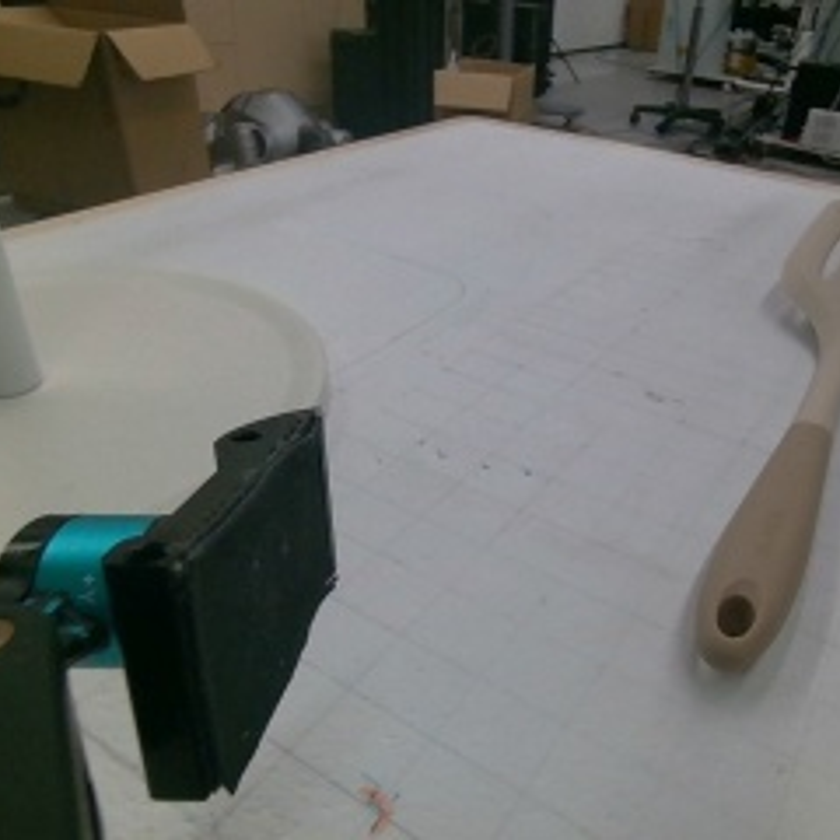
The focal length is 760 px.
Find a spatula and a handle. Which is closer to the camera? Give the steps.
Spatula: at (838, 271), depth ≈ 36.3 cm
Handle: at (761, 554), depth ≈ 19.7 cm
Depths: 19.7 < 36.3
Closer to the camera: handle
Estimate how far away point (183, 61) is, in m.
1.980
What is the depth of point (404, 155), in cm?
59.4
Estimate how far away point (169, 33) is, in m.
1.945
